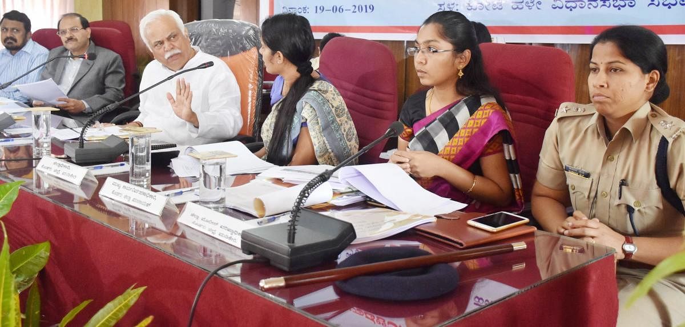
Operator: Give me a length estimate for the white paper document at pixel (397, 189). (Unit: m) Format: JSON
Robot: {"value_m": 0.29}
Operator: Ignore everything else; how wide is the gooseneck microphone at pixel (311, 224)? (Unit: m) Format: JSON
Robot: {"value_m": 0.12}
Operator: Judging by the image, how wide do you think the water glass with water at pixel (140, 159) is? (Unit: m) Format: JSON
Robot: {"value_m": 0.05}
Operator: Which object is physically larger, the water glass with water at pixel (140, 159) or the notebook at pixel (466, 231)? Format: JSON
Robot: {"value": "notebook"}
